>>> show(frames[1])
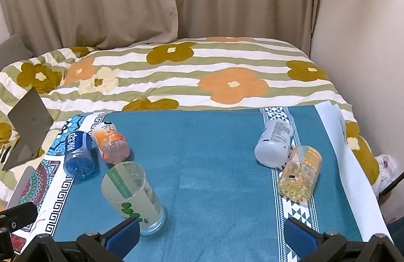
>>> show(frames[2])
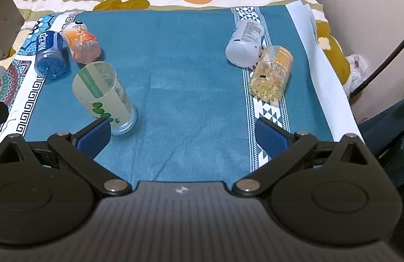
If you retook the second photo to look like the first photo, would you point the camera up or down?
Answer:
up
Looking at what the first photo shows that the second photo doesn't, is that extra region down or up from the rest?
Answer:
up
